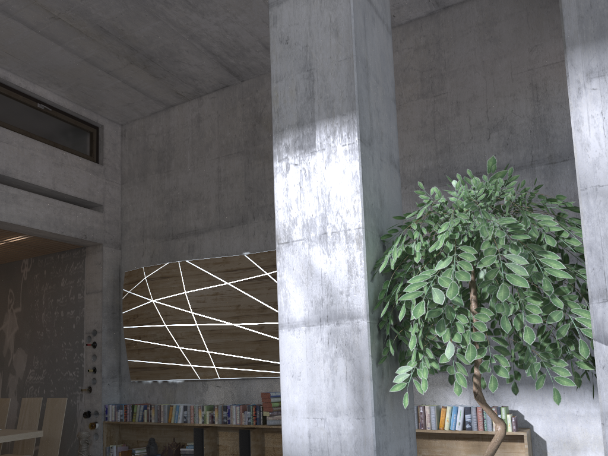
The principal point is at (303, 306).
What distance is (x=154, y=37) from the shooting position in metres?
5.77

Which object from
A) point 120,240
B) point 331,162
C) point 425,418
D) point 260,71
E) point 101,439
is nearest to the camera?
point 331,162

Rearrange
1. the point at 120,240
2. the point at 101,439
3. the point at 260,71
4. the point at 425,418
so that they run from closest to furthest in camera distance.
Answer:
1. the point at 425,418
2. the point at 260,71
3. the point at 101,439
4. the point at 120,240

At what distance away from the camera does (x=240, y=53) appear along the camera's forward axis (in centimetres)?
614

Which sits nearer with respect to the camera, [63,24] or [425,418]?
[425,418]

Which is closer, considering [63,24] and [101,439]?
[63,24]

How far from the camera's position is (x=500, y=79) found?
16.9ft

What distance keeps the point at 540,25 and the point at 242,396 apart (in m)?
5.03

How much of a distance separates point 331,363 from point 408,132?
4.23 meters

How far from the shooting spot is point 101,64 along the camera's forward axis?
246 inches

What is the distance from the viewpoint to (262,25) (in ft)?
18.5

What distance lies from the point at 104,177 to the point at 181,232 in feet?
4.98

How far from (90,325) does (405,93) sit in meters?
5.11

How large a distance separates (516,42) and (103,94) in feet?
16.7

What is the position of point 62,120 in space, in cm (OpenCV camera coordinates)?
(-327, -251, 704)

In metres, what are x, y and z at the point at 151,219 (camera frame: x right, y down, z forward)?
(-2.16, -1.22, 7.34)

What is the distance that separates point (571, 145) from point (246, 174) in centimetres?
366

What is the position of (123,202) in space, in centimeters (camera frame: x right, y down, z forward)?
(-264, -152, 764)

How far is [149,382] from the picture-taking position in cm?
710

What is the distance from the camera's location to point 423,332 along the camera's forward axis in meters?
2.10

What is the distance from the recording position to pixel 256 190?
21.3 ft

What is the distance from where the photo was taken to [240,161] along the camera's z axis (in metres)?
6.65
